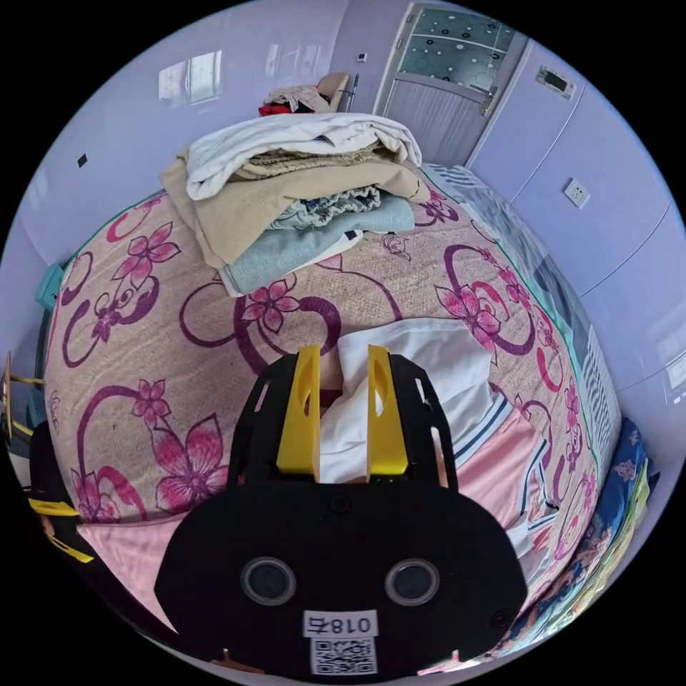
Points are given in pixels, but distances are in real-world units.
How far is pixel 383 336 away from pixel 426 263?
0.156 m

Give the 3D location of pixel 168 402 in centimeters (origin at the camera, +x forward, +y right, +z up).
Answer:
(15.9, -18.7, -5.6)

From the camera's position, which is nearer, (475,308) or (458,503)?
(458,503)

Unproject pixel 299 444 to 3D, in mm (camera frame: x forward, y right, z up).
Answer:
(66, -16, -33)

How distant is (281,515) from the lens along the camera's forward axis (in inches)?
1.60

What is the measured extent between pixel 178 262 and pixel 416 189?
1.073 feet

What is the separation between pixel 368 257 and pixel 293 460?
0.273 meters

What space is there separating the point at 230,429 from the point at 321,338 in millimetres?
134

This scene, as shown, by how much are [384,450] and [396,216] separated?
0.839ft

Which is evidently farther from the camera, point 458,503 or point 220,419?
point 220,419

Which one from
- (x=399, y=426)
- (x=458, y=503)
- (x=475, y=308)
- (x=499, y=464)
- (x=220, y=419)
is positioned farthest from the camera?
(x=475, y=308)

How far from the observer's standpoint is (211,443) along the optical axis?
15.9cm

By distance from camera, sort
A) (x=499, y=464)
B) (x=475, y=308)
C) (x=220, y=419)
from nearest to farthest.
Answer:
(x=220, y=419)
(x=499, y=464)
(x=475, y=308)

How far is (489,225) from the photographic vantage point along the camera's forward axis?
0.423m

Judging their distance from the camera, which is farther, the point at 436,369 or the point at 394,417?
the point at 436,369

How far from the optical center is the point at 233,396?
180 millimetres

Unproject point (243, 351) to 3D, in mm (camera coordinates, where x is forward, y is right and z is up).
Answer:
(198, -109, -2)

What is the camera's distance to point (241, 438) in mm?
67

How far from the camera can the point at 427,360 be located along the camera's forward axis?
0.761 ft

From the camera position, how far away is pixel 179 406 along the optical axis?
6.35 inches

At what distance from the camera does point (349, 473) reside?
0.582ft

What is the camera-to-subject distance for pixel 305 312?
227mm

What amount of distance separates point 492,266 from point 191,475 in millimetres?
588
